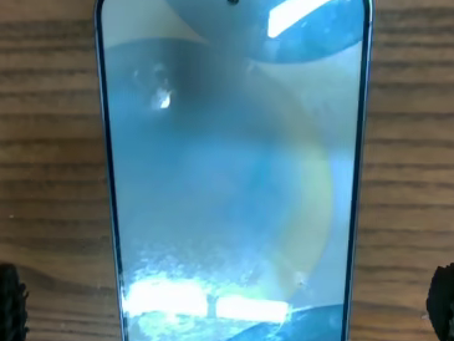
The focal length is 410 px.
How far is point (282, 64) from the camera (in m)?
0.112
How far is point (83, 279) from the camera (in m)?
0.137
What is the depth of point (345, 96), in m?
0.114
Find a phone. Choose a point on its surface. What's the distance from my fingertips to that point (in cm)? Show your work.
Where the fingertips would meet: pixel (216, 289), depth ≈ 9.5 cm
Phone: pixel (234, 52), depth ≈ 11.1 cm
Ahead = object depth - fingertip depth = 11.1 - 9.5 = 1.6 cm
Right of the fingertips ≈ 0.5 cm
Down from the fingertips ≈ -5.9 cm
Total distance = √(ahead² + right² + down²) = √(1.6² + 0.5² + (-5.9)²) = 6.1 cm
